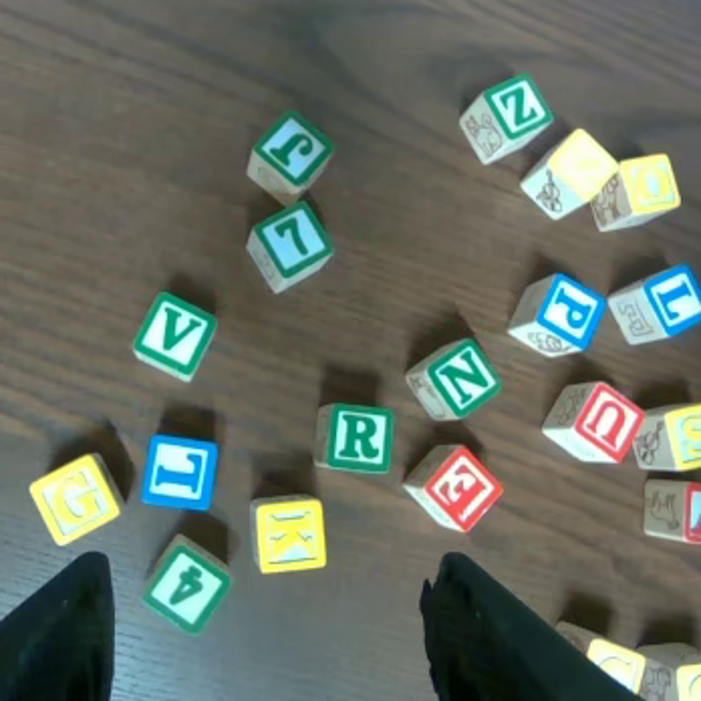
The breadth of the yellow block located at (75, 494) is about 0.03m.
